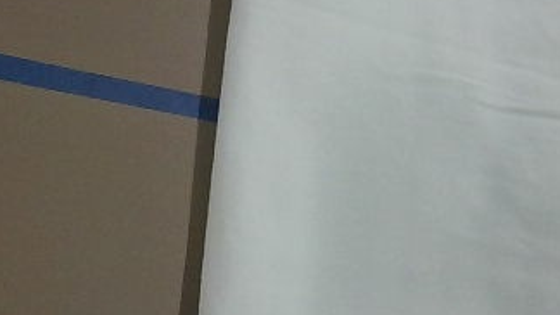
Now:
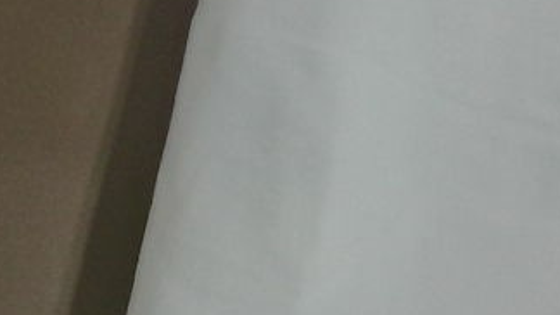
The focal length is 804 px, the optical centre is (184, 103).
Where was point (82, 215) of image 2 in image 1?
out of view
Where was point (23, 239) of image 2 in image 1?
out of view
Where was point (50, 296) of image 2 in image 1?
out of view
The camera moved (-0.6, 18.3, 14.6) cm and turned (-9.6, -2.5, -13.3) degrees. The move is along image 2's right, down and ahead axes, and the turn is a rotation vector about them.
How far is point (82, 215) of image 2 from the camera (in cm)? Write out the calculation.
In image 1: out of view, so can't triangulate
Depth by eye ≈ 19.7 cm
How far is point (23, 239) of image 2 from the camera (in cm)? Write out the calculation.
In image 1: out of view, so can't triangulate
Depth by eye ≈ 19.3 cm
